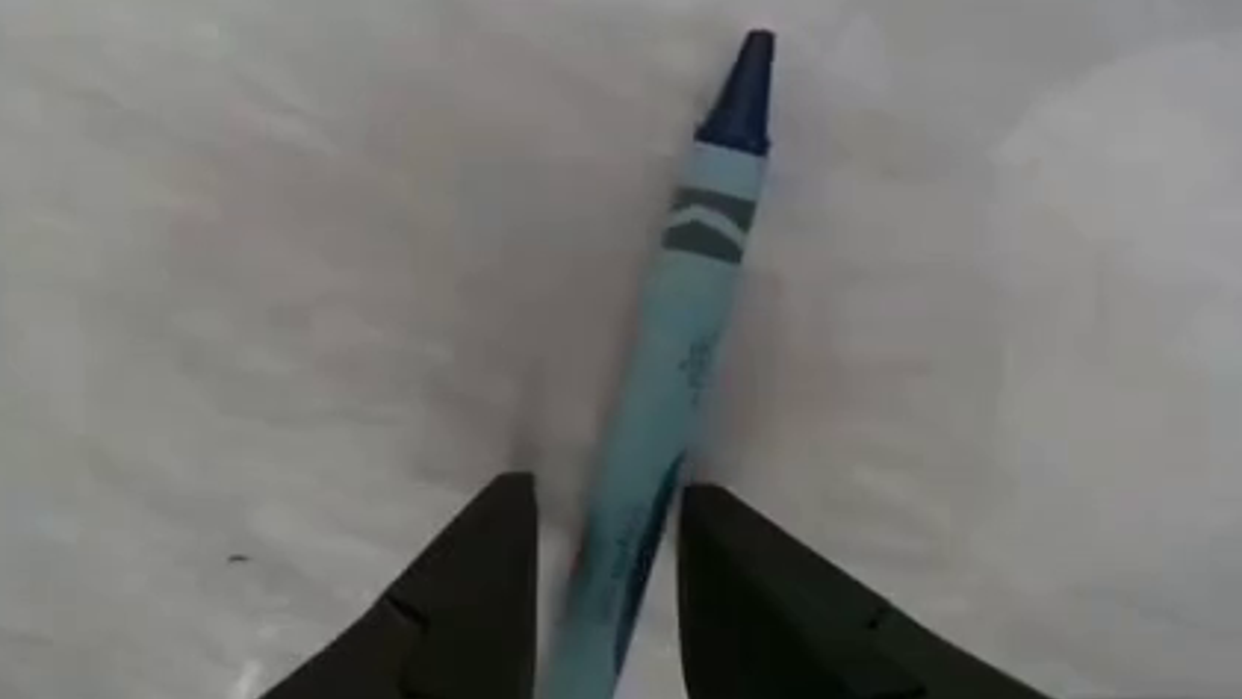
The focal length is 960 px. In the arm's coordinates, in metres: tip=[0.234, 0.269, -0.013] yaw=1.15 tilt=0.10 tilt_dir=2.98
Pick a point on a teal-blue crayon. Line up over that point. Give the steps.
Teal-blue crayon: at (656, 387)
Where the gripper would land: (600, 523)
Gap right in the image ~ 0.004 m
Gap up in the image ~ 0.020 m
Image right, in the arm's axes = (cos(yaw), sin(yaw)) = (cos(1.15), sin(1.15)) = (0.408, 0.913)
Image up, in the arm's axes = (-sin(yaw), cos(yaw)) = (-0.913, 0.408)
Move = gap right * image right + gap up * image up = 0.004 * (0.408, 0.913) + 0.020 * (-0.913, 0.408) = (-0.017, 0.012) m
New position = tip + move = (0.234, 0.269) + (-0.017, 0.012) = (0.217, 0.281) m
Length of the move = sqrt((-0.017)**2 + 0.012**2) = 0.021 m
Lined up to begin with (within 0.02 m)? 0.021 >= 0.02, so no
